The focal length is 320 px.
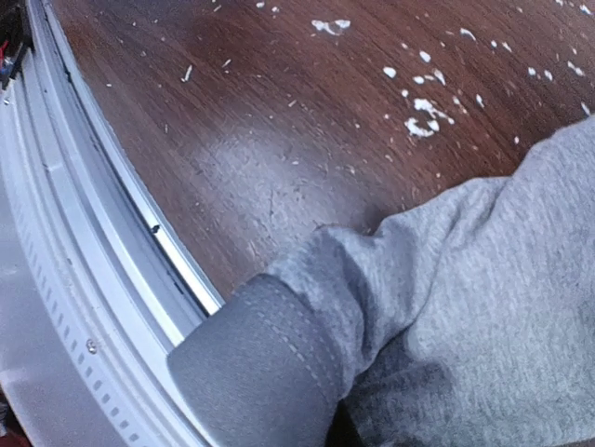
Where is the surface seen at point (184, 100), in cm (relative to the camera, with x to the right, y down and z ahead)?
(-5.1, -5.3, 12.5)

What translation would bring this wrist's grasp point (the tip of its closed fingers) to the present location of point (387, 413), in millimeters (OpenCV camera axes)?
(22, -2, -19)

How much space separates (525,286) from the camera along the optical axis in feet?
0.21

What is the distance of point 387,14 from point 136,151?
12.6cm

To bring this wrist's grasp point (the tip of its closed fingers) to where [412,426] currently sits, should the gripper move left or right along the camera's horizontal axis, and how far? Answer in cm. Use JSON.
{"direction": "right", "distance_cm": 2.9}

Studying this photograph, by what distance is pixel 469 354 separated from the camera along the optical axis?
7.0 centimetres

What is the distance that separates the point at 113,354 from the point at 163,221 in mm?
87

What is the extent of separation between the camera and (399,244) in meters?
0.08

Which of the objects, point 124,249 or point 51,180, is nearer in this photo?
point 124,249

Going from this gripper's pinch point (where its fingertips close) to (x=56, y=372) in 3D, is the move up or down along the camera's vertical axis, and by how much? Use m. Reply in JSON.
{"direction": "down", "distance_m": 0.076}

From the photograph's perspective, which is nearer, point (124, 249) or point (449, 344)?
point (449, 344)

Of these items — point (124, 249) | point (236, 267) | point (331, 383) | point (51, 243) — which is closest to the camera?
point (331, 383)

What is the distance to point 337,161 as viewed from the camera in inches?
4.03

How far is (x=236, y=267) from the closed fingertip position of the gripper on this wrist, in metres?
0.05

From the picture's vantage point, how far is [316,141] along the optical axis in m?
0.10

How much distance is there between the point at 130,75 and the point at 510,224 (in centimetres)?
17.8

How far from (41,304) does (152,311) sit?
14.9 cm

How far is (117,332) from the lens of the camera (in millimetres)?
152

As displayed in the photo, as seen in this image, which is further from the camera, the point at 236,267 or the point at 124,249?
the point at 124,249

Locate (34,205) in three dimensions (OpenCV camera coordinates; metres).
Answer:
(-0.207, -0.012, 0.185)

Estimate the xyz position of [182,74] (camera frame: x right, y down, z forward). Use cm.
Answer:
(-5.3, -6.6, 12.5)

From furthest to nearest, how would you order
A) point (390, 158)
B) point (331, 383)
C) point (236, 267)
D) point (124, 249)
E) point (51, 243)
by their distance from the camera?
point (51, 243) > point (124, 249) > point (236, 267) > point (390, 158) > point (331, 383)

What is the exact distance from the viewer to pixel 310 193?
0.349ft

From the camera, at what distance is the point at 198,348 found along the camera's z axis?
2.53 inches

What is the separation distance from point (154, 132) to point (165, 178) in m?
0.02

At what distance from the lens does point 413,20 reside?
0.291 feet

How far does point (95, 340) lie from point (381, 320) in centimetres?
17.8
